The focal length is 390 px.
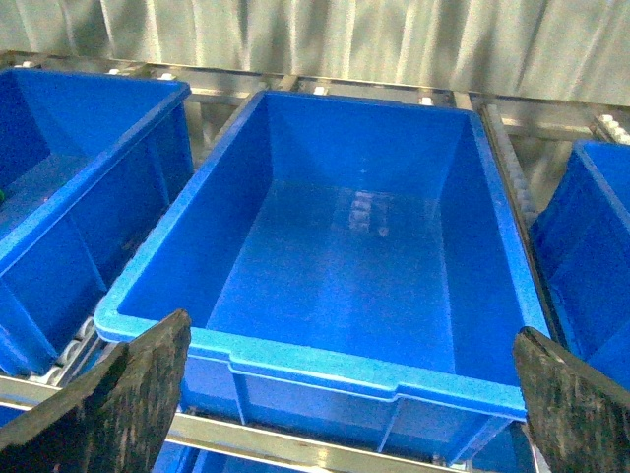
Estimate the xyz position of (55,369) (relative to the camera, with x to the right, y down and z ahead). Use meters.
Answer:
(-0.284, 0.139, 0.427)

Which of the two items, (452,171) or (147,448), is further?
(452,171)

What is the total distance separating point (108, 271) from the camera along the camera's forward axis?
0.50m

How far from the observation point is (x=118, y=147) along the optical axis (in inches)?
19.11

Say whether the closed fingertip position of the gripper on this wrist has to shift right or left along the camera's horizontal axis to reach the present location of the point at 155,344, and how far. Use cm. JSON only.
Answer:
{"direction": "left", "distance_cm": 4.4}

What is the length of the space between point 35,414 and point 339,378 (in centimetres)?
22.1

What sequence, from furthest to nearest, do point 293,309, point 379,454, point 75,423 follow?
point 293,309 > point 379,454 > point 75,423

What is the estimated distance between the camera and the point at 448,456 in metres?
0.35

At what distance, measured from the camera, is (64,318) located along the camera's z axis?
434 mm

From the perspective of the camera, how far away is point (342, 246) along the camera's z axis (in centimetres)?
62.0

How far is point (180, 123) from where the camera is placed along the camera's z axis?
0.64m

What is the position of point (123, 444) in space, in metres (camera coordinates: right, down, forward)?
(-0.035, 0.038, 0.072)

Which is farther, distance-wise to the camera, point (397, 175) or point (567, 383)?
point (397, 175)

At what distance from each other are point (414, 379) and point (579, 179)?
15.96 inches

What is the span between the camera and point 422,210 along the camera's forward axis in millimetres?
703

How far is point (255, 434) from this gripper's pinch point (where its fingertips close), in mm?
326

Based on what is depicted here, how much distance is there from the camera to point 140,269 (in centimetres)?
34.0

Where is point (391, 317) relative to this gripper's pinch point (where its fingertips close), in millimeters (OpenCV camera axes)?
(92, 78, 413)

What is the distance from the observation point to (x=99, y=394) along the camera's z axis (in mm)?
70

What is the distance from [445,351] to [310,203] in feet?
1.15

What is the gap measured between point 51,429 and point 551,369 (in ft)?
0.32

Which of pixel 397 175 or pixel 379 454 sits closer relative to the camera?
pixel 379 454

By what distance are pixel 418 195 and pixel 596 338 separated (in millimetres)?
371

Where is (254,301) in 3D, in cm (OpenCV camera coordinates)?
(-8.1, 7.9, 52.8)

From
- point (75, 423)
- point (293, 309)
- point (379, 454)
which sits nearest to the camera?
point (75, 423)

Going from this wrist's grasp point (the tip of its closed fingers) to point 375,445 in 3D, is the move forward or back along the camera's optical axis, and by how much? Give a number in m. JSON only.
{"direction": "forward", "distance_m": 0.266}

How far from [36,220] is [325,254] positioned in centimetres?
36.7
